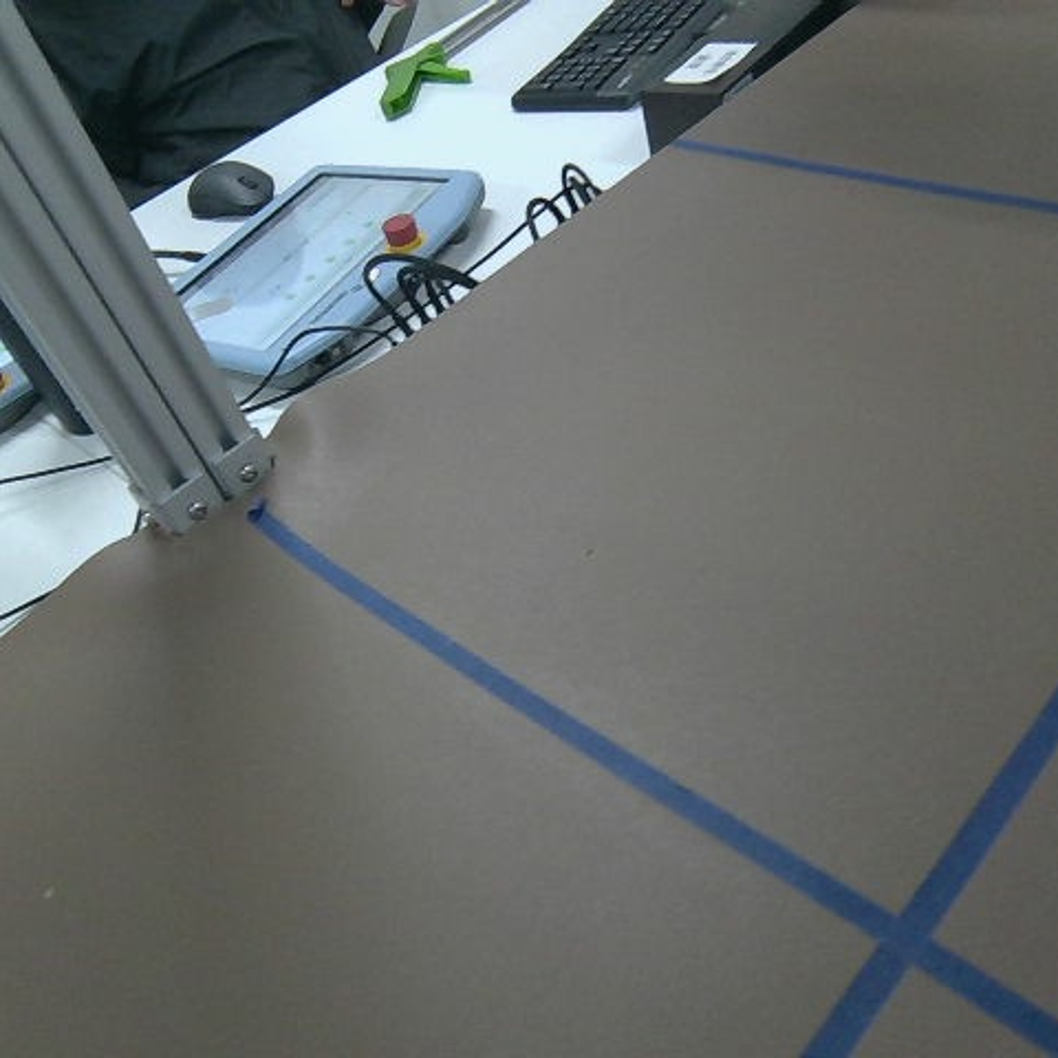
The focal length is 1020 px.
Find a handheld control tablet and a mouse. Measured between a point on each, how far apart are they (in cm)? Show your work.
Handheld control tablet: pixel (318, 232), depth ≈ 88.3 cm
Mouse: pixel (230, 186), depth ≈ 100.2 cm
Difference in the image plane ≈ 13.7 cm
Depth difference = 100.2 - 88.3 = 11.9 cm
Total distance = √(difference in the image plane² + depth difference²) = √(13.7² + 11.9²) = 18.1 cm
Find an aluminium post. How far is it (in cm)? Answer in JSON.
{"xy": [65, 289], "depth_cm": 44.4}
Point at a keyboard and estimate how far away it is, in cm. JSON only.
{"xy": [646, 42], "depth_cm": 103.6}
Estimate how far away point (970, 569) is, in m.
0.386
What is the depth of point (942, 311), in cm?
49.8
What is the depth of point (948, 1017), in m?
0.281
